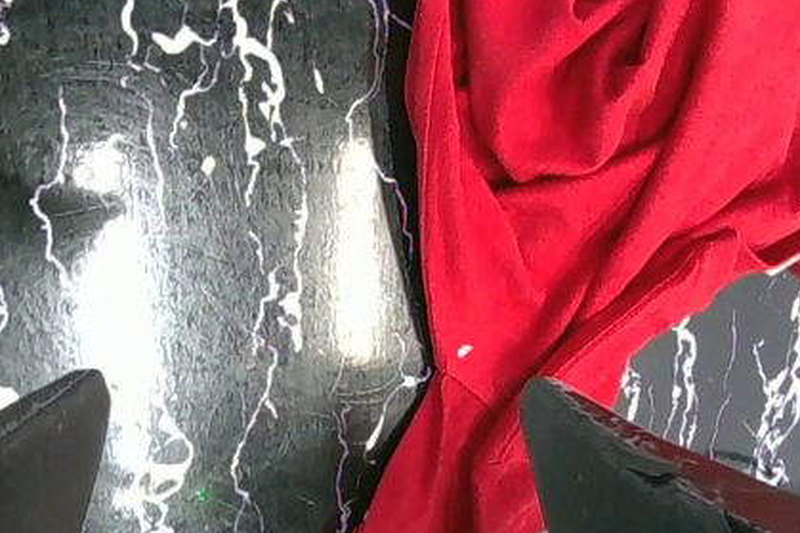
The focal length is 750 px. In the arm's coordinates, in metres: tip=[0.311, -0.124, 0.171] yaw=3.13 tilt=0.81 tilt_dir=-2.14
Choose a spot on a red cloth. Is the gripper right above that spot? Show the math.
Red cloth: pixel (623, 79)
Where the gripper would land: (117, 268)
Gap right in the picture ≈ 0.206 m
Gap up in the picture ≈ 0.076 m
Picture right, in the arm's axes = (cos(yaw), sin(yaw)) = (cos(3.13), sin(3.13)) = (-1.000, 0.012)
Picture up, in the arm's axes = (-sin(yaw), cos(yaw)) = (-0.012, -1.000)
Move = gap right × picture right + gap up × picture up = 0.206 × (-1.000, 0.012) + 0.076 × (-0.012, -1.000) = (-0.207, -0.074) m
Target = tip + move = (0.311, -0.124) + (-0.207, -0.074) = (0.104, -0.198) m
Distance to move = √((-0.207)² + (-0.074)²) = 0.220 m
Lined up (within 0.02 m)? 0.220 ≥ 0.02, so no
